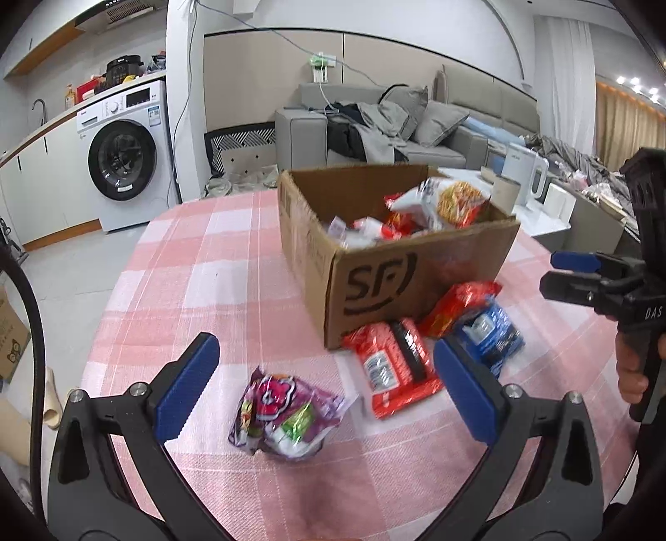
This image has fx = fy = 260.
Could you figure out which of the spot at (475, 211) and the spot at (521, 140) is farther away? Answer: spot at (521, 140)
Need to know how much deeper the spot at (250, 84) is than the spot at (297, 356). (in centimetres) Number only. Answer: 131.3
Any idea how far the spot at (521, 140) is from the spot at (384, 301)? (in centimetres) Number only. Answer: 271.8
Depth of the spot at (377, 383) from the viewer? (in centimetres) Number only. Answer: 16.9
Say the depth of the spot at (384, 301). (in centimetres) Number only. Answer: 18.6
How far does the camera sit from the spot at (471, 84)? (in centimetres) Number only. Answer: 183.0
I need the actual distance from the spot at (475, 211) to the spot at (471, 84), not the on-screen one. (in centimetres) Number only. Answer: 274.1
